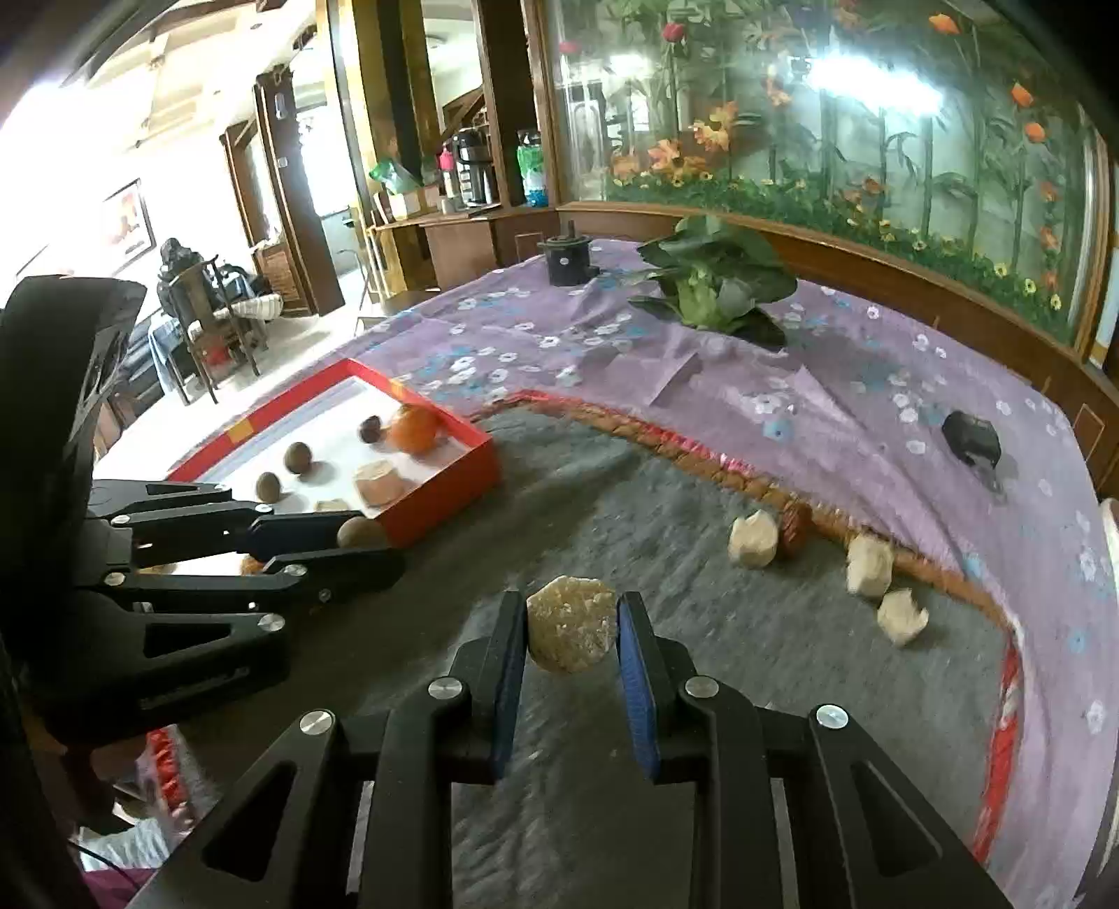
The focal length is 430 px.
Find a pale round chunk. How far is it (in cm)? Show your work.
Pixel: (573, 617)
Edge pixels: (572, 577), (572, 672)
Apparent size = 672 - 577 = 95 px
Physical size ≈ 2.6 cm
Depth = focal length × physical size / apparent size = 430 × 2.6 / 95 = 11.8 cm
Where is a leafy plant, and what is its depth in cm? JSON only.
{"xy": [713, 269], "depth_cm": 33.4}
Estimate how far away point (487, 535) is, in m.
0.226
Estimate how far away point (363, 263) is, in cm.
191.2
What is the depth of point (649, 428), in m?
0.269
